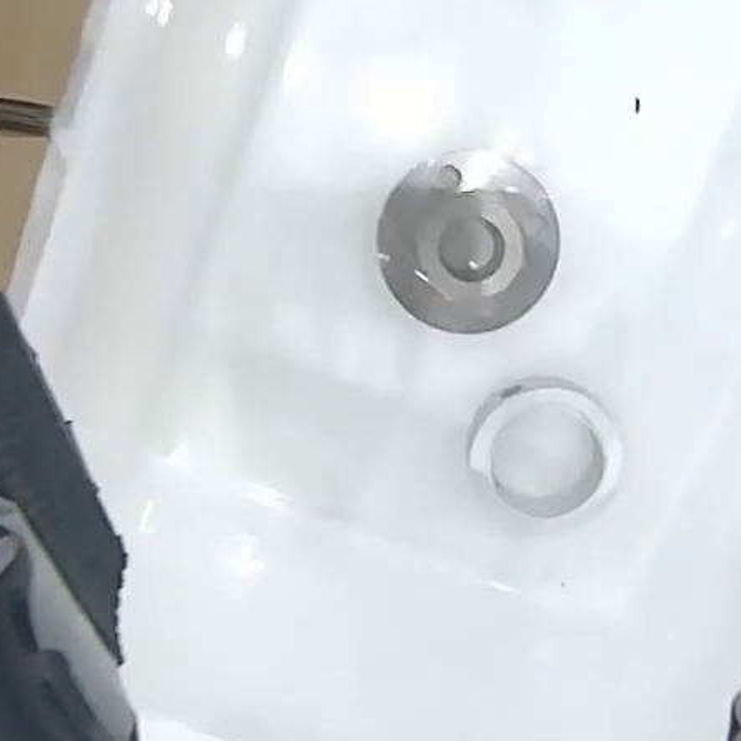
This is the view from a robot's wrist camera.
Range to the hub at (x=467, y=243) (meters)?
0.229 meters.
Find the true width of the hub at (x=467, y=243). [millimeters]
55 millimeters.
